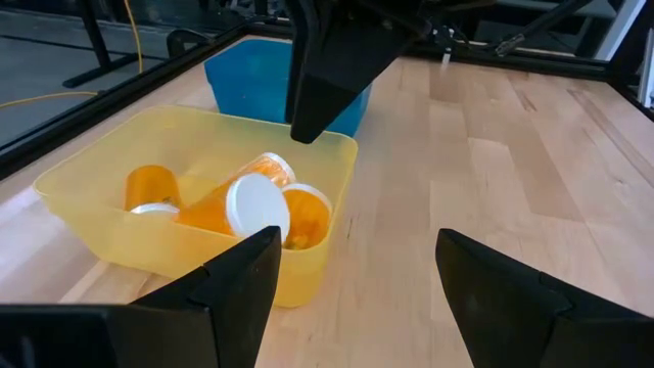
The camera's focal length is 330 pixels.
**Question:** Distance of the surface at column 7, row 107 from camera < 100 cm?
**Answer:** no

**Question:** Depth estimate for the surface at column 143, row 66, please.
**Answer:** approx. 297.8 cm

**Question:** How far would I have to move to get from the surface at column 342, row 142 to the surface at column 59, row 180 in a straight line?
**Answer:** approx. 19.8 cm

